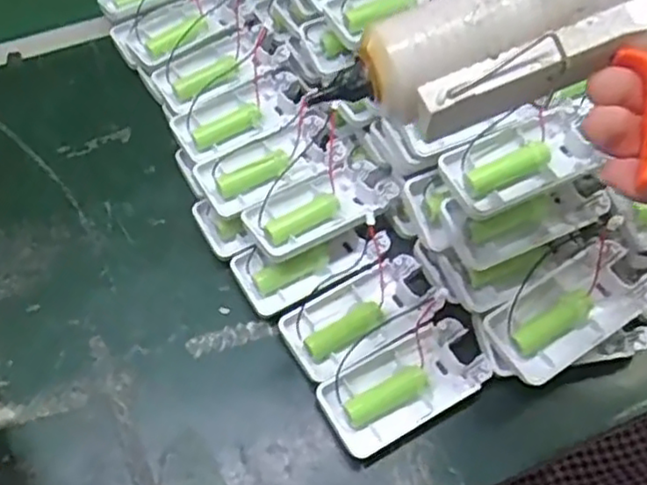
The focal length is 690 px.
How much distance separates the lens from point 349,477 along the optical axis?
37.4 centimetres

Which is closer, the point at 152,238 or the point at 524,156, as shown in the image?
the point at 524,156

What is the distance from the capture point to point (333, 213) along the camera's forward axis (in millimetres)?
426

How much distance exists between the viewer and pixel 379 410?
15.14 inches

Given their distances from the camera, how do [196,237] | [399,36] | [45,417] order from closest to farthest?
[399,36] → [45,417] → [196,237]

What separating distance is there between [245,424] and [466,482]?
4.82 inches

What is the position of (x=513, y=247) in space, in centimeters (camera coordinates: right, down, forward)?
(10.6, 0.3, 40.0)

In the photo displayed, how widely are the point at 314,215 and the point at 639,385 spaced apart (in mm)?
207

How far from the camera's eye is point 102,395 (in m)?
0.386

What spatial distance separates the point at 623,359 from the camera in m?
0.404

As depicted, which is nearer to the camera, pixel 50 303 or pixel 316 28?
pixel 50 303

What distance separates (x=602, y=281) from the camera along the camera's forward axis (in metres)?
0.412

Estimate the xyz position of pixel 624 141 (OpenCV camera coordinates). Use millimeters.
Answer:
(103, -35, 246)

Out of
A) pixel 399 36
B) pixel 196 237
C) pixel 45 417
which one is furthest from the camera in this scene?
pixel 196 237

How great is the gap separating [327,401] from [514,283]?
12.8 cm

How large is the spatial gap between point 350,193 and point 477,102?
0.204 m

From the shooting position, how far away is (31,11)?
2.032ft

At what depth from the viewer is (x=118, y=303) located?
1.356 feet

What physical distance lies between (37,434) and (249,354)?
12.6 centimetres

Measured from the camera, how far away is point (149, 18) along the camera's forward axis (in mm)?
512

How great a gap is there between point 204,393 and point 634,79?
10.56 inches

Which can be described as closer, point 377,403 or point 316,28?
point 377,403

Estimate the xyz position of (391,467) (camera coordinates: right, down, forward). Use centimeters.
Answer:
(3.6, 12.1, 38.0)
